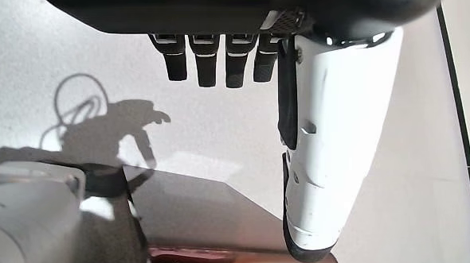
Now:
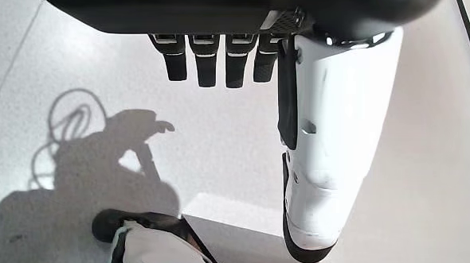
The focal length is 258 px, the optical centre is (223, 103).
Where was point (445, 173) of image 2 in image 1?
[395, 127]
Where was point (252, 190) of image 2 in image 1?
[196, 142]
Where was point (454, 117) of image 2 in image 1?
[409, 75]
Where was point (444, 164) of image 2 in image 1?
[394, 118]
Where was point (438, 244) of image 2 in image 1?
[383, 190]
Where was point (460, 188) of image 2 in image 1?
[409, 140]
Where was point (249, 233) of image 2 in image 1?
[193, 181]
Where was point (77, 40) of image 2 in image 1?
out of view
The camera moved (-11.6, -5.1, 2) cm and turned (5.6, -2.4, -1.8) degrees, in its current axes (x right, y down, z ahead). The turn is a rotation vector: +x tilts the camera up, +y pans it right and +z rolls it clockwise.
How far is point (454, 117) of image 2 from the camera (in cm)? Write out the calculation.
Match in image 1: (409, 75)
Lens distortion: small
Corrected for the turn = (409, 75) rotated by (-5.6, 2.4, 1.8) degrees = (425, 106)
Shift in x = 425 - 454 = -29 px
Pixels from centre = 425 - 223 = 202 px
Depth = (focal length × move right - pixels from centre × move ahead) / shift = (258 × (-11.6) - 202 × 2) / (-29) = (-2992.8 - 404) / (-29) = -3396.8 / (-29) = 117.1 cm
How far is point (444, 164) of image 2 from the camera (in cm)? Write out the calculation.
Match in image 1: (394, 118)
Lens distortion: small
Corrected for the turn = (394, 118) rotated by (-5.6, 2.4, 1.8) degrees = (411, 150)
Shift in x = 411 - 444 = -33 px
Pixels from centre = 411 - 223 = 188 px
Depth = (focal length × move right - pixels from centre × move ahead) / shift = (258 × (-11.6) - 188 × 2) / (-33) = (-2992.8 - 376) / (-33) = -3368.8 / (-33) = 102.1 cm
